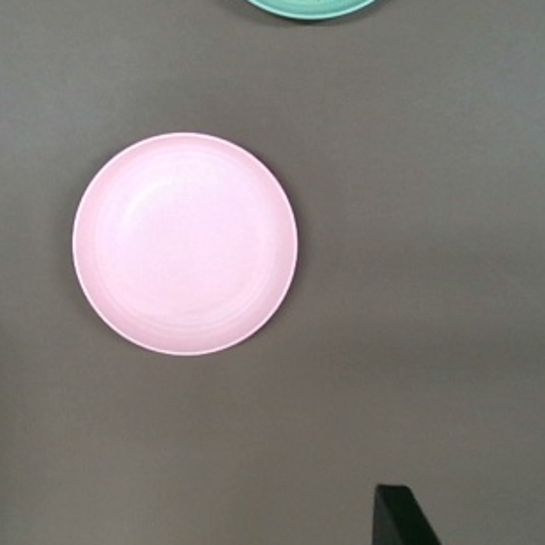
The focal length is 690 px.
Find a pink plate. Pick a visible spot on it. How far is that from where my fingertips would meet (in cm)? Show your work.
Where the fingertips would meet: at (171, 527), depth ~ 16.4 cm
Pink plate: at (186, 243), depth ~ 62.9 cm
Forward = object depth - fingertip depth = 62.9 - 16.4 = 46.5 cm
Right of the fingertips ~ -1.5 cm
Down from the fingertips ~ -8.5 cm
Straight-line distance = sqrt(forward**2 + right**2 + down**2) = sqrt(46.5**2 + (-1.5)**2 + (-8.5)**2) = 47.3 cm
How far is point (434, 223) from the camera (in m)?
0.620
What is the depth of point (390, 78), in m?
0.603
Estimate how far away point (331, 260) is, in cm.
62.8
